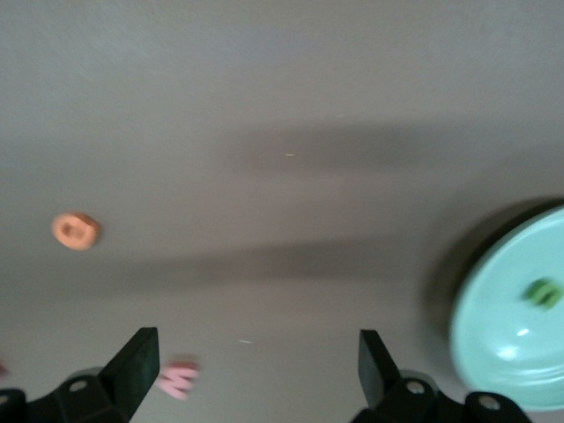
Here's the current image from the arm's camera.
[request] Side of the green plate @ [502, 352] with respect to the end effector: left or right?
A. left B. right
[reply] B. right
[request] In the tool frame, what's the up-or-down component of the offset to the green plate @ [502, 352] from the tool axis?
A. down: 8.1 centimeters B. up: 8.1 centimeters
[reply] A. down: 8.1 centimeters
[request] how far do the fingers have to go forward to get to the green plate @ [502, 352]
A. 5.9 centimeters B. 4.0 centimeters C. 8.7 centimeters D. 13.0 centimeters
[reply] D. 13.0 centimeters
